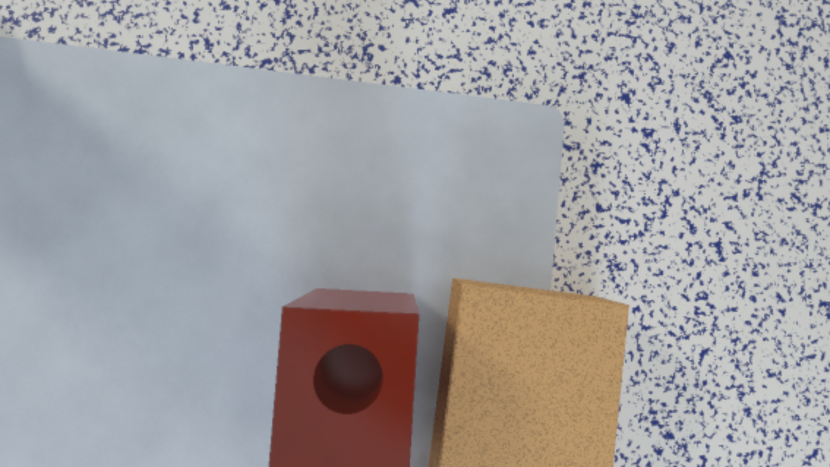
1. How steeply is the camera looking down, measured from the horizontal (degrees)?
88 degrees
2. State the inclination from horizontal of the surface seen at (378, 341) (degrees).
0 degrees
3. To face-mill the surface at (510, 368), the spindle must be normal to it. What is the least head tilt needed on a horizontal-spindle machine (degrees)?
90 degrees
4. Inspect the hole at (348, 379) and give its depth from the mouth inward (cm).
2 centimetres
